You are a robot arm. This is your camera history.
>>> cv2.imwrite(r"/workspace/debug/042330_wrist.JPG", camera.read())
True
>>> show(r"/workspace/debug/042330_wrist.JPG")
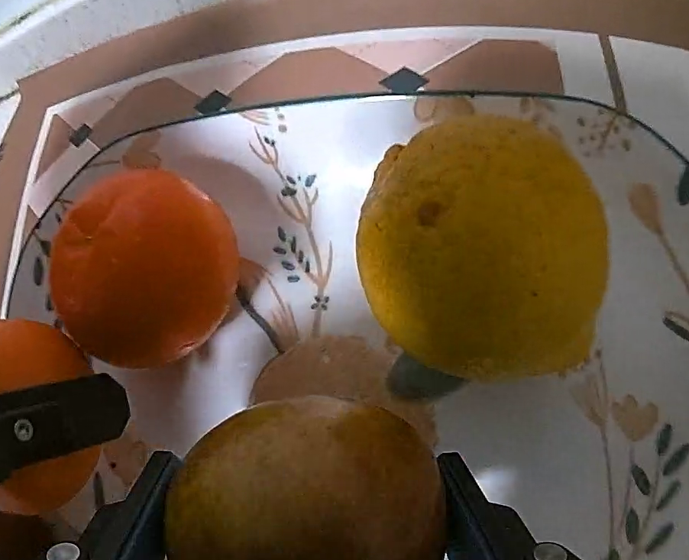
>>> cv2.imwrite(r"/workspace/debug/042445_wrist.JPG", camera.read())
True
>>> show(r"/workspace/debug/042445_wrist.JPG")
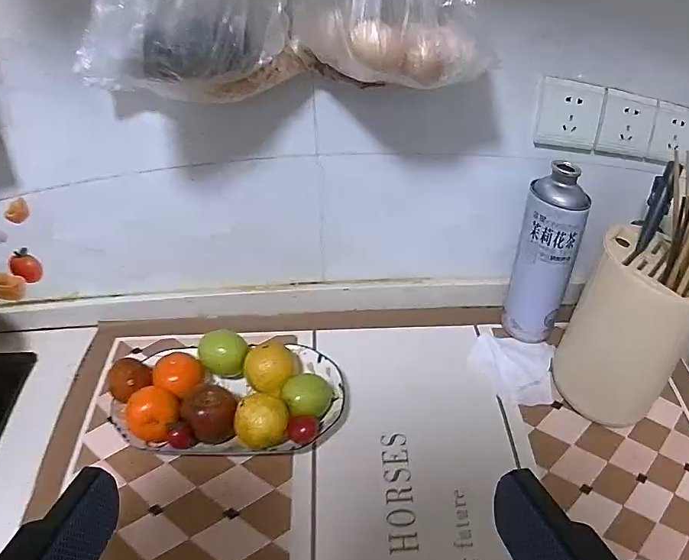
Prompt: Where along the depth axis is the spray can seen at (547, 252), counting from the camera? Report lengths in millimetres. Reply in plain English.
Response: The camera is 544 mm from the spray can seen at (547, 252).

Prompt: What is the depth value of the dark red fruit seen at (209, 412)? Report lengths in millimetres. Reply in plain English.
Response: 460 mm from the camera.

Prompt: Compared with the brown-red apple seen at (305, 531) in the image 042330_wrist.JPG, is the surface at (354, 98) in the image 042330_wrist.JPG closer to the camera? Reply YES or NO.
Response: NO

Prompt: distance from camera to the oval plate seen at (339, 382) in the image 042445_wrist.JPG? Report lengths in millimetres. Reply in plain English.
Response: Depth: 539 mm.

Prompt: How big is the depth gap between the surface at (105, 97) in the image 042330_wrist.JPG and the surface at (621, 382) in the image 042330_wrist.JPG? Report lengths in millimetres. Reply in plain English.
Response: 94 mm behind.

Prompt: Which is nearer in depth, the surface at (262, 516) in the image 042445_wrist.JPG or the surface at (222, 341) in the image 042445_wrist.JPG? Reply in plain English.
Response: The closer one is the surface at (262, 516) in the image 042445_wrist.JPG.

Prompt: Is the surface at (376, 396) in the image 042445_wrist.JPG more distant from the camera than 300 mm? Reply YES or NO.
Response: YES

